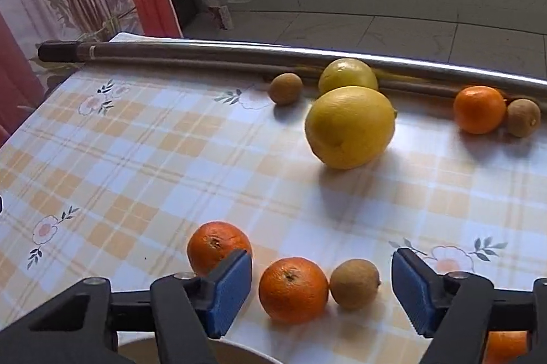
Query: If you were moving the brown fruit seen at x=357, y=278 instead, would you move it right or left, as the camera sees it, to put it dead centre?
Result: left
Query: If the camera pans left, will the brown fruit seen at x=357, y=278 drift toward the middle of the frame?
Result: no
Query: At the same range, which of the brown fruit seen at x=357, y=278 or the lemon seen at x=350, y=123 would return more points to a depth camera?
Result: the lemon
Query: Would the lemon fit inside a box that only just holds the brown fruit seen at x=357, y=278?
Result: no
